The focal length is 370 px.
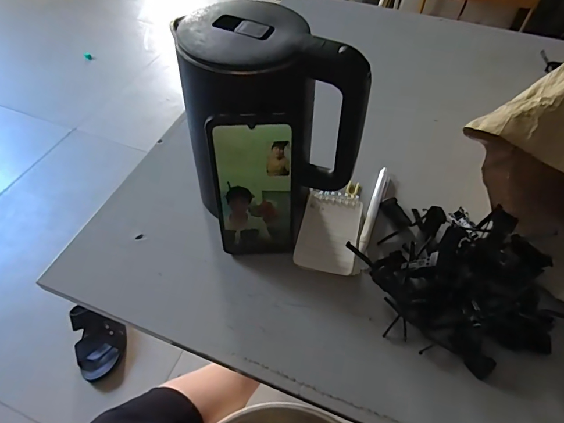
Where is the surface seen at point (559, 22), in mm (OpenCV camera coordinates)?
(1187, -807, 1592)

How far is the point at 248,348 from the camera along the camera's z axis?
36.6cm

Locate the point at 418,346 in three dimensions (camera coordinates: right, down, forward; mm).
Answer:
(134, 131, 363)

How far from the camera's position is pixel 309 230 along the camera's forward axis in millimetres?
441

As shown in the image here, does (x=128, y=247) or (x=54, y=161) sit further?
(x=54, y=161)

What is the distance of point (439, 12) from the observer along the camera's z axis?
1721 mm

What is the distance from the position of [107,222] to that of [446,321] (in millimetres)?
397

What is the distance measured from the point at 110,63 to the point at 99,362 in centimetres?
148.6

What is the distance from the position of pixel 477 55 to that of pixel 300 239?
60.3cm

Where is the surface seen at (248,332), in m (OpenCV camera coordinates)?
(-0.034, 0.122, 0.375)

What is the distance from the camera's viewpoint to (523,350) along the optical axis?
35.7 cm

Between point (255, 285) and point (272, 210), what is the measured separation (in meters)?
0.08

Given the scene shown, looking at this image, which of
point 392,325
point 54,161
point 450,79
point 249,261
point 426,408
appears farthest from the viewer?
point 54,161

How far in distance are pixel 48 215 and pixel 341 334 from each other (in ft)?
3.57

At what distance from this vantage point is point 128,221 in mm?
458

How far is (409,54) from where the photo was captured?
32.41 inches

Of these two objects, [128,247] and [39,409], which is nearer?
[128,247]

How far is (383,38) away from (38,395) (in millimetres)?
1141

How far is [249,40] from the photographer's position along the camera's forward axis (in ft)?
1.05

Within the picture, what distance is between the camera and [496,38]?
732 millimetres

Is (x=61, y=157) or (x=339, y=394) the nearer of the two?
(x=339, y=394)

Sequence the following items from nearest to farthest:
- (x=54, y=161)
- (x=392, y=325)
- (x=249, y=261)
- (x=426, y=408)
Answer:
(x=426, y=408) → (x=392, y=325) → (x=249, y=261) → (x=54, y=161)

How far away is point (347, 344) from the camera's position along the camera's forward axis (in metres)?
0.37
